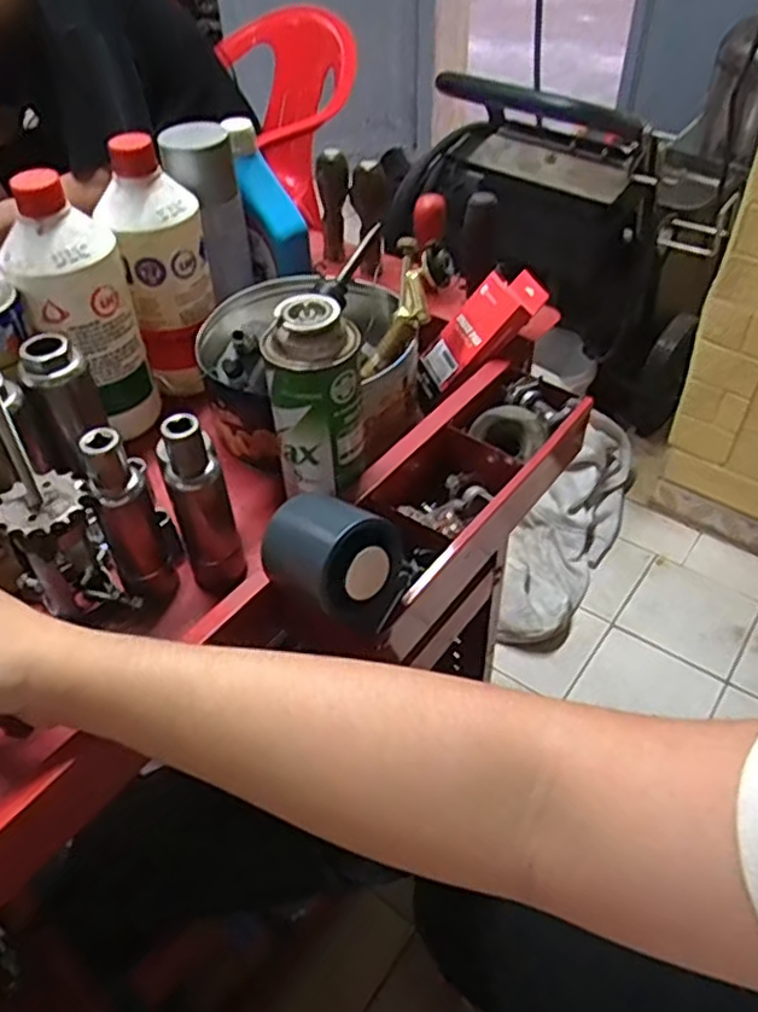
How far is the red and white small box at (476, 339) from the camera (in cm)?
67.0
